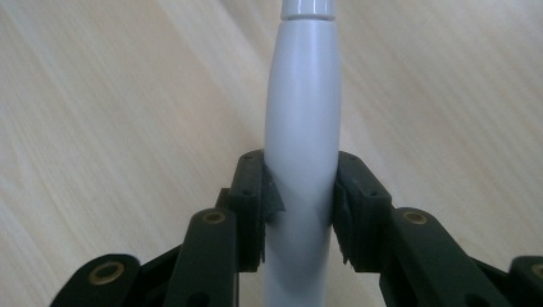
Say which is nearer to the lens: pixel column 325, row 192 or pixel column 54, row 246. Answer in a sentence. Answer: Between pixel column 325, row 192 and pixel column 54, row 246, the one that comes first in depth is pixel column 325, row 192.
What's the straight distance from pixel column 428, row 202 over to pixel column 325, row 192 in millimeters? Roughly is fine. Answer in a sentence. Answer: From pixel column 428, row 202 to pixel column 325, row 192 it is 113 mm.
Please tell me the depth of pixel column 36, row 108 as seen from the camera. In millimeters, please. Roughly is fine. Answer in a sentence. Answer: From the look of it, pixel column 36, row 108 is 168 mm from the camera.
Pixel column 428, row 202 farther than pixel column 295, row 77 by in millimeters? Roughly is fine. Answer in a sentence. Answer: From the camera, pixel column 428, row 202 is more distant than pixel column 295, row 77 by 86 mm.
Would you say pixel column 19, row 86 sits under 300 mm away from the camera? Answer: yes
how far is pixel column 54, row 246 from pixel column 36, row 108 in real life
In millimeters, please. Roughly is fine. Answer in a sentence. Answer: The actual distance between pixel column 36, row 108 and pixel column 54, row 246 is close to 84 mm.
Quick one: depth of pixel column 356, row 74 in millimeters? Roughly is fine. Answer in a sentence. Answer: From where the picture was taken, pixel column 356, row 74 is about 174 mm away.
